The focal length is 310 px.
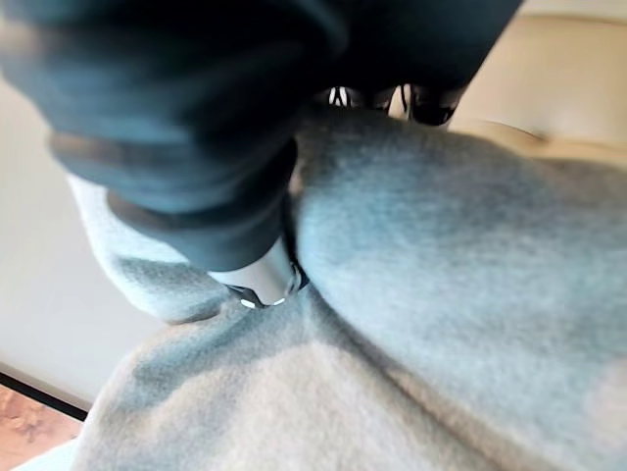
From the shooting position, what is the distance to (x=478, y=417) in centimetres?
8.9

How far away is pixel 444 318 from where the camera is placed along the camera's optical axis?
9.4cm

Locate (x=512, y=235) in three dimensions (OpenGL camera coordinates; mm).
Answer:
(61, 4, -88)

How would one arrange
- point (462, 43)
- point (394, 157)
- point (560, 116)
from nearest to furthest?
point (462, 43) < point (394, 157) < point (560, 116)

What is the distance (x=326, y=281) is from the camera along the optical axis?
0.326 ft

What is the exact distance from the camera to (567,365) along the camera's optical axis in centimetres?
8.9

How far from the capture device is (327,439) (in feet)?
0.303

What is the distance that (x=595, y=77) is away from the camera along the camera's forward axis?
436mm

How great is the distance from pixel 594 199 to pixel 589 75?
54.4 centimetres

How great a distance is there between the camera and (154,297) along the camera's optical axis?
0.100m

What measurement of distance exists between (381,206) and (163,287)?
0.238 ft

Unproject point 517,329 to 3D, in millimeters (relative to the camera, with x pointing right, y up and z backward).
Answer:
(65, -24, -93)

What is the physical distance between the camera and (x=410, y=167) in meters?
0.083

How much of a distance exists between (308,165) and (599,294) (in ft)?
0.300

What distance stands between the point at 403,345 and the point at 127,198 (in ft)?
0.276

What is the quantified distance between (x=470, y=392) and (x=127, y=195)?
0.104 metres

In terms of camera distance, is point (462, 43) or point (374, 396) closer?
point (462, 43)

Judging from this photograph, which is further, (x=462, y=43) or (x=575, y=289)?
(x=575, y=289)

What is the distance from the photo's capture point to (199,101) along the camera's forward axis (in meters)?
0.049

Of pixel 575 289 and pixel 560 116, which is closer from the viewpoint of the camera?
pixel 575 289

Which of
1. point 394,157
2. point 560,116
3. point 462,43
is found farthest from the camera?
point 560,116

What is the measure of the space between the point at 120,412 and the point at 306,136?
0.105 meters

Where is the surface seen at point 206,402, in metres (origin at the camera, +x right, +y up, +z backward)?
(-0.031, -0.050, -0.101)
